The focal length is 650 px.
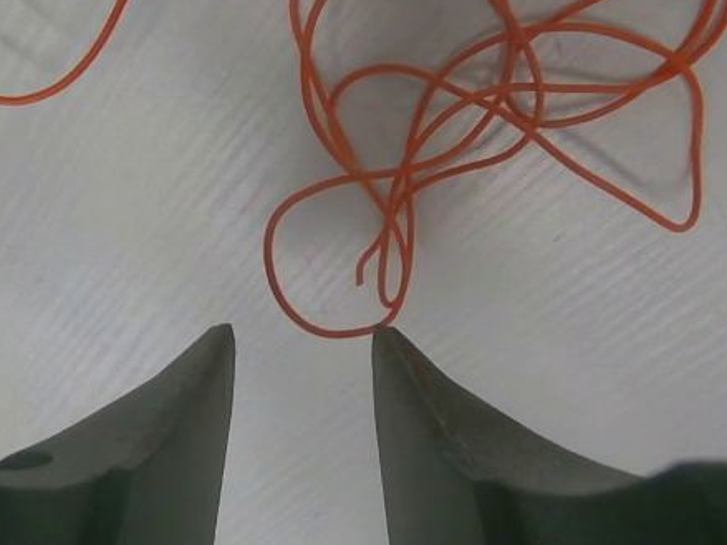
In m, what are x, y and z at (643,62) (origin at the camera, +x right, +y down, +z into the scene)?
(0.065, -0.049, 0.157)

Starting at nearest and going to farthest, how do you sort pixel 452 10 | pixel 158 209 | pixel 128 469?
pixel 128 469 → pixel 452 10 → pixel 158 209

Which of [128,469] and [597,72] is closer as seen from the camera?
[128,469]

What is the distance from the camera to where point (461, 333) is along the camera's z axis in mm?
188

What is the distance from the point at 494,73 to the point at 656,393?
4.11 inches

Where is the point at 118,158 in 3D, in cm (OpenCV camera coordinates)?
(-6.6, -3.1, 17.0)

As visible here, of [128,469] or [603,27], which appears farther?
[603,27]

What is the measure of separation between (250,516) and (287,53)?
0.153 meters

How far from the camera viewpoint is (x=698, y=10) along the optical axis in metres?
0.153

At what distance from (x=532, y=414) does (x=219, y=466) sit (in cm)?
10.8

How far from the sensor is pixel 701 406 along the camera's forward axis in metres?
0.195

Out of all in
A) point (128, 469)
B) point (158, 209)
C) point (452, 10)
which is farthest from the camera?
point (158, 209)

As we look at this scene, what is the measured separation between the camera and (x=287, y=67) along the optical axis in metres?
0.159

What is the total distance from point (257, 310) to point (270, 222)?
0.091 ft

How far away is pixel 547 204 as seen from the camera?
17.2 centimetres

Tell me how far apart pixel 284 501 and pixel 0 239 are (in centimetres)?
12.4

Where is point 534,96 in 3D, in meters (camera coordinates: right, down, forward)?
(0.041, -0.042, 0.161)

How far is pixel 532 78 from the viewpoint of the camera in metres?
0.159

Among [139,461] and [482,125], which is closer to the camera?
[139,461]

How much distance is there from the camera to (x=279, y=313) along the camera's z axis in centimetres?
18.8

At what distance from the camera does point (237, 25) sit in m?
0.155

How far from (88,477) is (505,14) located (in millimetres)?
135

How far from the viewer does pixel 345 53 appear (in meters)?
0.158
